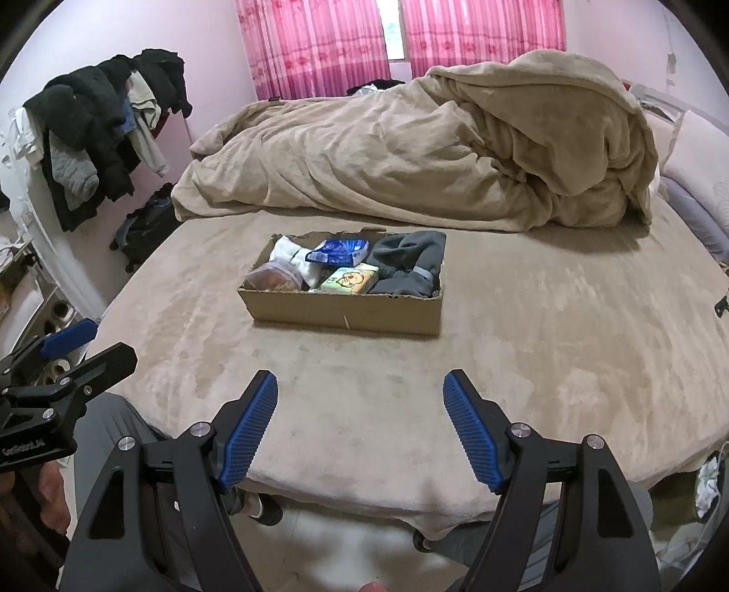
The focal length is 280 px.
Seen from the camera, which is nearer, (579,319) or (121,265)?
(579,319)

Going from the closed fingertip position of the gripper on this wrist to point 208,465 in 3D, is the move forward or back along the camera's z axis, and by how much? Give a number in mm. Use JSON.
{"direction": "back", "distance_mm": 66}

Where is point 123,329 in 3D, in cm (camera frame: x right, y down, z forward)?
(-47.0, 6.1, 40.8)

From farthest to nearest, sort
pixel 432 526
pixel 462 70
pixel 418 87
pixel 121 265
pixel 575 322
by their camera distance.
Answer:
1. pixel 121 265
2. pixel 418 87
3. pixel 462 70
4. pixel 575 322
5. pixel 432 526

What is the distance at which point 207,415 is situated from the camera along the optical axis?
0.294 meters

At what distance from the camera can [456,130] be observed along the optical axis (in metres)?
0.398

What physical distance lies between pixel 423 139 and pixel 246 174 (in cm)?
40.3

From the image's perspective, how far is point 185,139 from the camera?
1453mm

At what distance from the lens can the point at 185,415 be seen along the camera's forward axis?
11.62 inches

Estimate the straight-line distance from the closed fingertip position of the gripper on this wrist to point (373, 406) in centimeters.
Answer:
17.3

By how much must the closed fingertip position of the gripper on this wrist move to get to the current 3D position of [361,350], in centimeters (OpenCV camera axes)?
(0.1, 2.5, 19.9)

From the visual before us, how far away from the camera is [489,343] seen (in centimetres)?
31.0

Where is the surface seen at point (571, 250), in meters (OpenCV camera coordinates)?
(0.396, -0.091, 0.414)

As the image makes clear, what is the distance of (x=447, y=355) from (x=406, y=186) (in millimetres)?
307

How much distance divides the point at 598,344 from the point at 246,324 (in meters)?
0.496

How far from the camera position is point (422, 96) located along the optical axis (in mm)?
528

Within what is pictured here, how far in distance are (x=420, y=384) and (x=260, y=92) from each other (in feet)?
10.310

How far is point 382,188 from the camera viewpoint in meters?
0.485

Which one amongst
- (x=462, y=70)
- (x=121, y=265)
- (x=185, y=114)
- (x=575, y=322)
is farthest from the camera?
(x=121, y=265)

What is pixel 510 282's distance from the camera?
0.378 meters

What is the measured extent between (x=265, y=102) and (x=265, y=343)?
2.566 feet

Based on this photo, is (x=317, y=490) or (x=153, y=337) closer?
(x=317, y=490)

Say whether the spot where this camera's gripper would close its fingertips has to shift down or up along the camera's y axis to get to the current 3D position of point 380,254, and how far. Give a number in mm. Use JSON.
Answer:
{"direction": "up", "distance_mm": 92}

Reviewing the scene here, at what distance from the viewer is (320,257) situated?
1.150 ft

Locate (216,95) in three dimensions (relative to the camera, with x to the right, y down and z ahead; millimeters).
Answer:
(-1253, -1771, 1727)

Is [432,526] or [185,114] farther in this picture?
[185,114]

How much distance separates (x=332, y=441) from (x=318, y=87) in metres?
2.897
